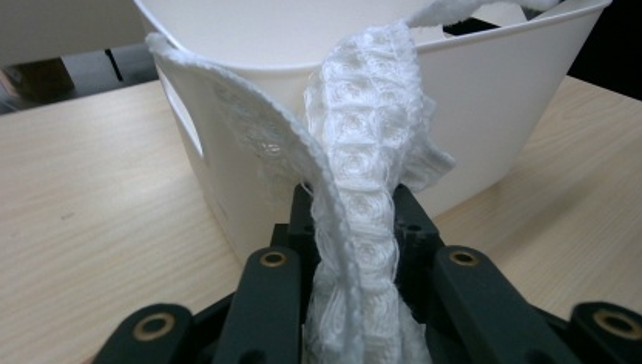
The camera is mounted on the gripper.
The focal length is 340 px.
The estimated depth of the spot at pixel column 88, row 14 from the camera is 1.327m.
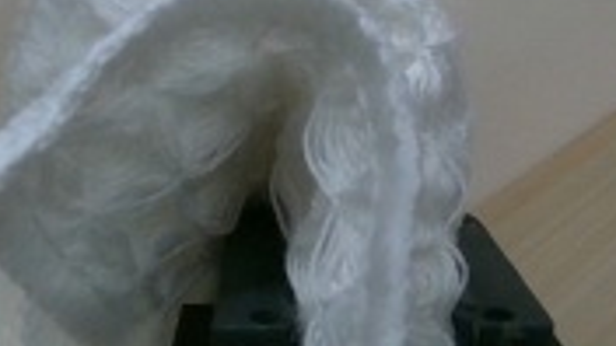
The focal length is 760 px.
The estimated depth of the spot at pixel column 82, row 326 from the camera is 0.090m.
